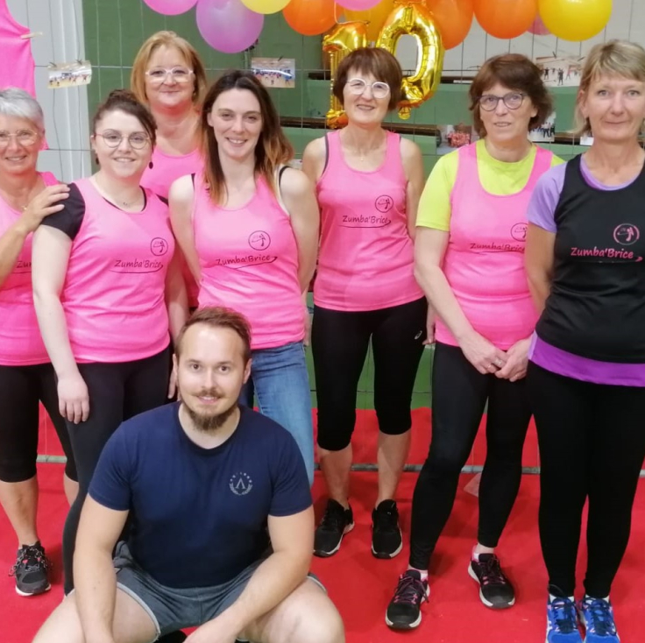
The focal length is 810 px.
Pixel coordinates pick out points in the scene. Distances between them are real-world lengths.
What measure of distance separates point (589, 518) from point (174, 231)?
1335 mm

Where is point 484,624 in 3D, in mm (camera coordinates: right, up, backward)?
(460, -862, -2310)

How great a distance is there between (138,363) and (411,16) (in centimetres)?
140

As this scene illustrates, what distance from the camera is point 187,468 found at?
5.72ft

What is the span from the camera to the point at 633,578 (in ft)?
8.34

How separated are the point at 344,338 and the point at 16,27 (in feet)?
5.51

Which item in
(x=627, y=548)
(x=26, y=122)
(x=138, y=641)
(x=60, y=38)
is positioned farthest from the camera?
(x=60, y=38)

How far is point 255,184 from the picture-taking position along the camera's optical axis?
2120 mm

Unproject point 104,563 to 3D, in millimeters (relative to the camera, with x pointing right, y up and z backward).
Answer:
(-460, -511, -1712)

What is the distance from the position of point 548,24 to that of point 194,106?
1167 mm

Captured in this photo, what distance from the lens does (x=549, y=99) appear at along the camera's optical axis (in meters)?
2.12

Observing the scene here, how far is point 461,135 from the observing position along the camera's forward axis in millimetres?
3402

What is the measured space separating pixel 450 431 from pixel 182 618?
33.9 inches

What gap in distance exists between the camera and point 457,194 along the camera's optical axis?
2.14 m

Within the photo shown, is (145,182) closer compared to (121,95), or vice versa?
(121,95)

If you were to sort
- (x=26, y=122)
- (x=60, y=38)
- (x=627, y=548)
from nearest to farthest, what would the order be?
1. (x=26, y=122)
2. (x=627, y=548)
3. (x=60, y=38)

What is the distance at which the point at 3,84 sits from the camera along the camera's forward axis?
293cm

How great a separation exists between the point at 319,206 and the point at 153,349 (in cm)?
65

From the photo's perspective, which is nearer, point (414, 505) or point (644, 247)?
point (644, 247)

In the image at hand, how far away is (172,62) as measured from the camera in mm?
2299

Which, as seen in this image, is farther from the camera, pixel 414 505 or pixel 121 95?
pixel 414 505

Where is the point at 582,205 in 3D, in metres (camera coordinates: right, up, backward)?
(0.60, 0.27, -1.85)

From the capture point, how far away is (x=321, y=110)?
7061mm
